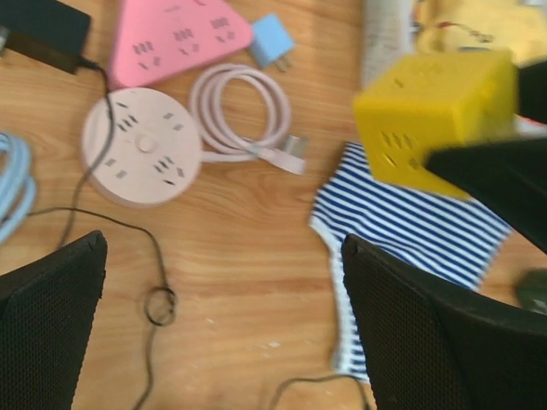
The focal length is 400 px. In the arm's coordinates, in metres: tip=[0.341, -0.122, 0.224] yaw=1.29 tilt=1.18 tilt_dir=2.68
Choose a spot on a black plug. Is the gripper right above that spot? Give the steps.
Black plug: pixel (34, 25)
Going straight down, the gripper lands at: (123, 272)
Error right in the image ≈ -0.093 m
Error up in the image ≈ 0.185 m
Image right, in the arm's axes = (cos(yaw), sin(yaw)) = (cos(1.29), sin(1.29)) = (0.277, 0.961)
Image up, in the arm's axes = (-sin(yaw), cos(yaw)) = (-0.961, 0.277)
Move = error right × image right + error up × image up = -0.093 × (0.277, 0.961) + 0.185 × (-0.961, 0.277) = (-0.204, -0.038) m
New position = tip + move = (0.341, -0.122) + (-0.204, -0.038) = (0.137, -0.160) m
Length of the move = √((-0.204)² + (-0.038)²) = 0.208 m
Lined up (within 0.02 m)? 0.208 ≥ 0.02, so no
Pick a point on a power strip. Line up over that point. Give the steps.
Power strip: pixel (182, 29)
Going straight down, the gripper lands at: (123, 272)
Error right in the image ≈ 0.027 m
Error up in the image ≈ 0.218 m
Image right, in the arm's axes = (cos(yaw), sin(yaw)) = (cos(1.29), sin(1.29)) = (0.277, 0.961)
Image up, in the arm's axes = (-sin(yaw), cos(yaw)) = (-0.961, 0.277)
Move = error right × image right + error up × image up = 0.027 × (0.277, 0.961) + 0.218 × (-0.961, 0.277) = (-0.202, 0.086) m
New position = tip + move = (0.341, -0.122) + (-0.202, 0.086) = (0.139, -0.036) m
Length of the move = √((-0.202)² + 0.086²) = 0.220 m
Lined up to begin with (within 0.02 m)? 0.220 ≥ 0.02, so no
